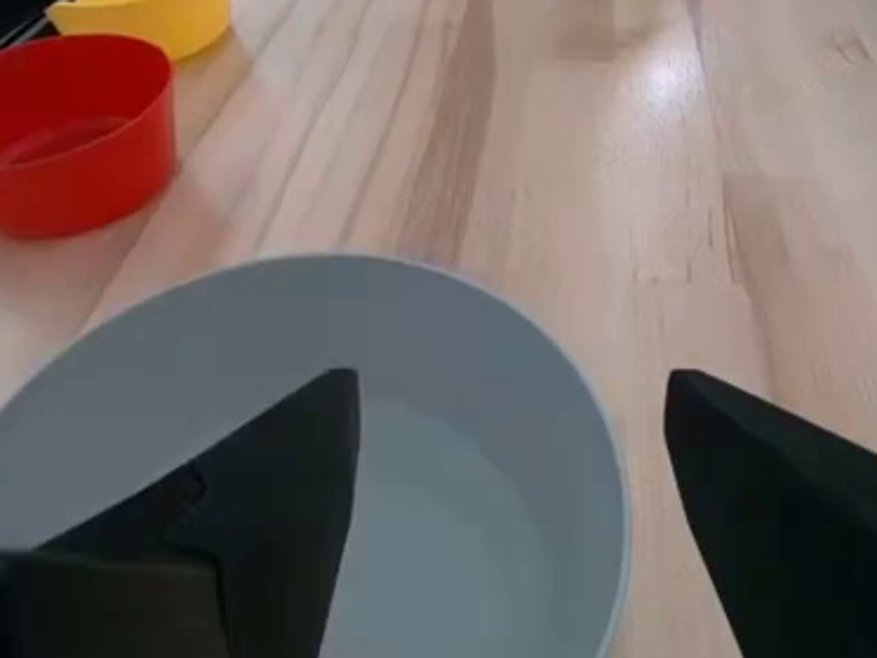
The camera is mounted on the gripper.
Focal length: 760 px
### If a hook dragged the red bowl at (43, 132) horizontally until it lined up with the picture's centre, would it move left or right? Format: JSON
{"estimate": "right"}

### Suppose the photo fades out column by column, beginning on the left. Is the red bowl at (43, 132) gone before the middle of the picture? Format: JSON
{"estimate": "yes"}

